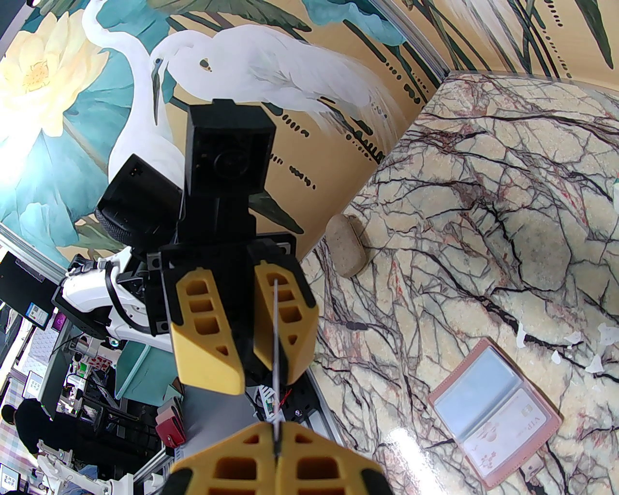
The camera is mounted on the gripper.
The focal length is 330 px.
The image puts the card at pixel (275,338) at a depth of fourteen centimetres.
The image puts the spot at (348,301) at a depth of fifty-five centimetres.
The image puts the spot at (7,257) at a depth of sixty-seven centimetres.
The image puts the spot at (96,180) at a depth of sixty-two centimetres.
